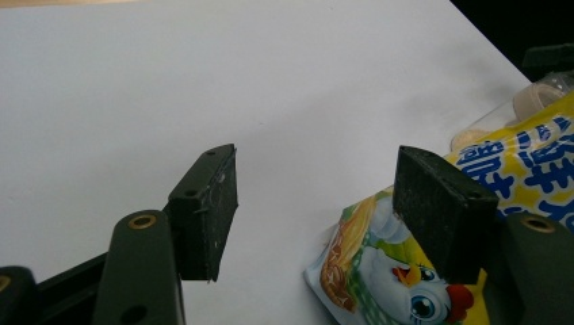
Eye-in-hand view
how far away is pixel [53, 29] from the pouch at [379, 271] 0.288 m
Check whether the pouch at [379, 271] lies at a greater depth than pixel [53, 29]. no
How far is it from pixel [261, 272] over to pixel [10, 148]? 0.172 m
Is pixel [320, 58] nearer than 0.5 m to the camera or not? yes
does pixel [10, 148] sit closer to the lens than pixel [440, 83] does yes
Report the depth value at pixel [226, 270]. 0.186 m
